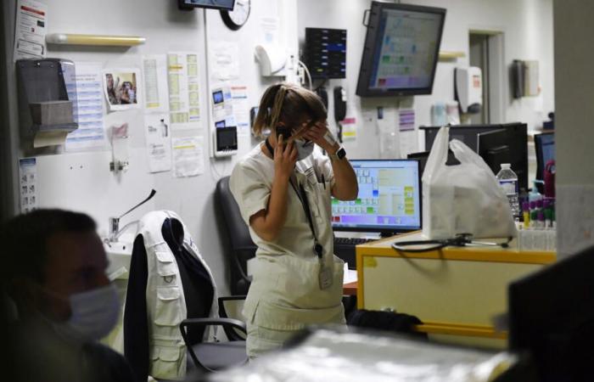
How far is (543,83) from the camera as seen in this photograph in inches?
392

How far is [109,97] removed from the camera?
4.35 m

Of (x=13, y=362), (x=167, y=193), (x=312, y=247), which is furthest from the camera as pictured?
(x=167, y=193)

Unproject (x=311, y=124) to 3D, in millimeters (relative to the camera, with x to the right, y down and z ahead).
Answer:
(51, -228, 2959)

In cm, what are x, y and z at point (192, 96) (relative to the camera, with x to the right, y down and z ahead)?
(-61, -55, 502)

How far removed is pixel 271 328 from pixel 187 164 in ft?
7.36

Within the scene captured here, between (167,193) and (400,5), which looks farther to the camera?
(400,5)

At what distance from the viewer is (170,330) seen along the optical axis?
3.55 metres

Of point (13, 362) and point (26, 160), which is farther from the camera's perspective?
point (26, 160)

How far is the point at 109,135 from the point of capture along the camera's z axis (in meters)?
4.35

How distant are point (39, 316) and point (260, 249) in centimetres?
132

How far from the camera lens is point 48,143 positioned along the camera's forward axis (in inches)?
154

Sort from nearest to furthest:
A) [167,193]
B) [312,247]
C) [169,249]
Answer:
[312,247] < [169,249] < [167,193]

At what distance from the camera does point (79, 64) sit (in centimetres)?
417

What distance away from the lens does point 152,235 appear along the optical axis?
11.4ft

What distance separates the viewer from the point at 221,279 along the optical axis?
527 centimetres

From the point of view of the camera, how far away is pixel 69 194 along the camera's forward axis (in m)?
4.06

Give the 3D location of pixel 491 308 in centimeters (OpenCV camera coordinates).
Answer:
(50, 30, 221)

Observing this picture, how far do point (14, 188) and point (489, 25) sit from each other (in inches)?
239

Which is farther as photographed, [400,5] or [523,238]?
[400,5]

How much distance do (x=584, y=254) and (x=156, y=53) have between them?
3.81 m

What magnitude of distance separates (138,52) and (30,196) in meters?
1.15

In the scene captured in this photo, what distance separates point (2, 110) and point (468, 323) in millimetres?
2373
